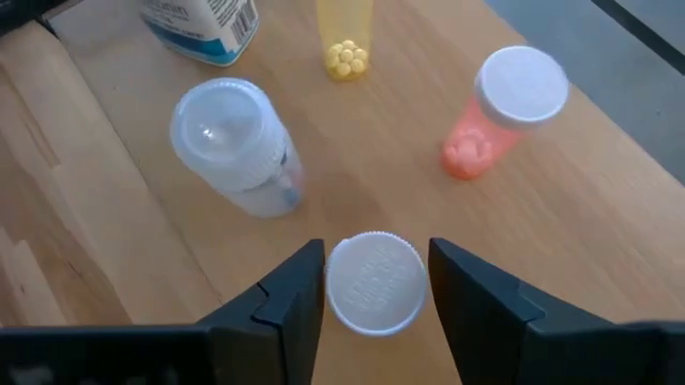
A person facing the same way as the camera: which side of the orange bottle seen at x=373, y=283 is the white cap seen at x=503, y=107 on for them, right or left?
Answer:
Right
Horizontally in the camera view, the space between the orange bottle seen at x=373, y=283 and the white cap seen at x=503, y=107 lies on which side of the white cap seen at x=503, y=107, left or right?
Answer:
Left
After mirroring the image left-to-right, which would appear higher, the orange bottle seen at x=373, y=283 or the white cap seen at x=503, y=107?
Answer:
The white cap
